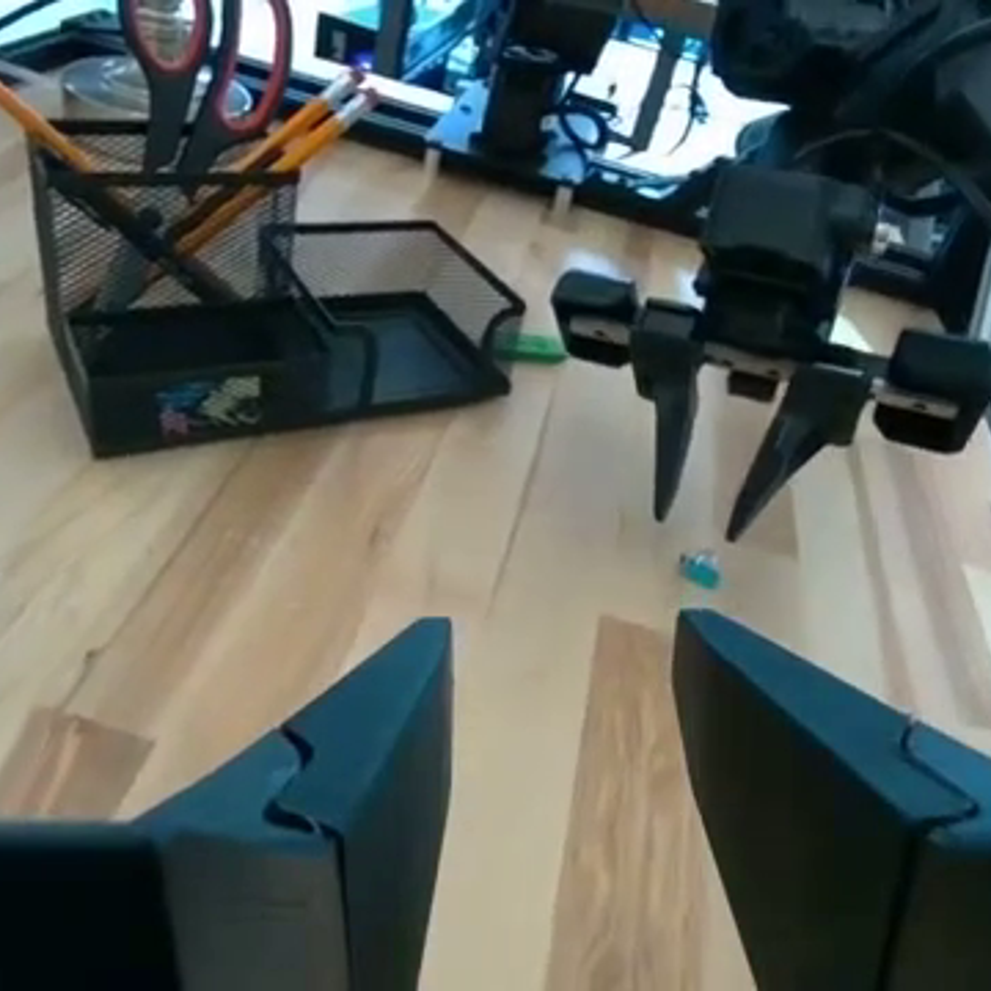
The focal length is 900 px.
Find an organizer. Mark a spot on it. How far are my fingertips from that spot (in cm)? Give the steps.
Where the fingertips would meet: pixel (570, 659), depth ≈ 11.0 cm
Organizer: pixel (221, 334), depth ≈ 42.1 cm
Forward = object depth − fingertip depth = 42.1 − 11.0 = 31.1 cm
Right of the fingertips ≈ -13.6 cm
Down from the fingertips ≈ -9.9 cm
Total distance = √(forward² + right² + down²) = √(31.1² + (-13.6)² + (-9.9)²) = 35.4 cm
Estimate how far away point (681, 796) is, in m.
0.304
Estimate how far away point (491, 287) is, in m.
0.463
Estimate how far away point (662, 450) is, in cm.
38.5
